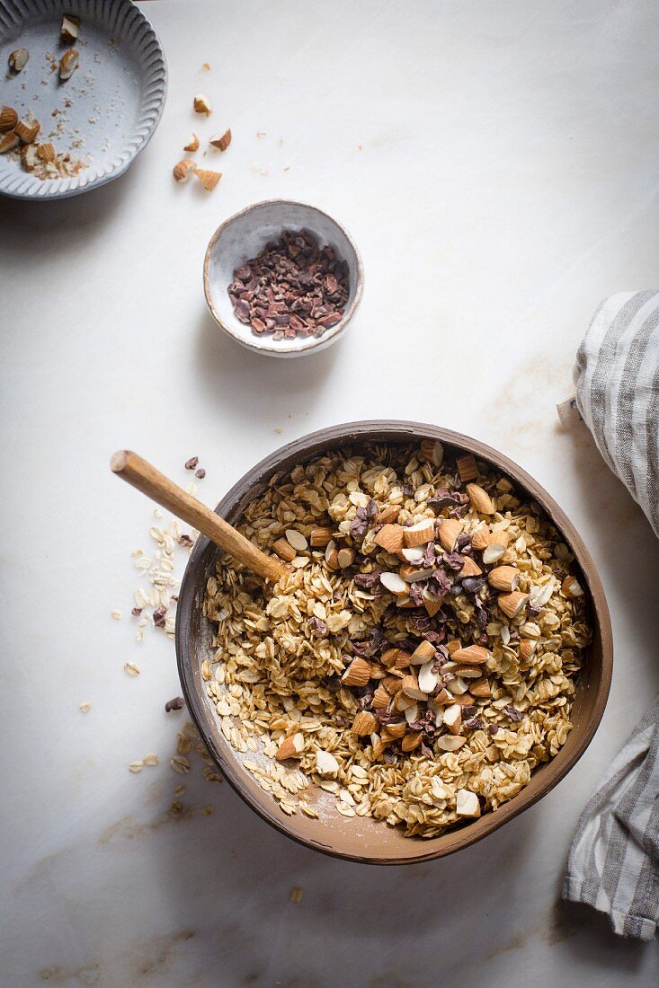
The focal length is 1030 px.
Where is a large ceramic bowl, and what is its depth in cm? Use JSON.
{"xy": [366, 828], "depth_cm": 60.8}
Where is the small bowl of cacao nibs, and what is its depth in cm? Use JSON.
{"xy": [283, 278], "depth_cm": 68.4}
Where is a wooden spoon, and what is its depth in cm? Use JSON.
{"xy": [195, 513], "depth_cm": 54.8}
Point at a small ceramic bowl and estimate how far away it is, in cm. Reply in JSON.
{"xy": [249, 244], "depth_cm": 68.9}
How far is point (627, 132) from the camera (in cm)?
69.4
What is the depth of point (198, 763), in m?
0.672
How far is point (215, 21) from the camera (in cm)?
70.8
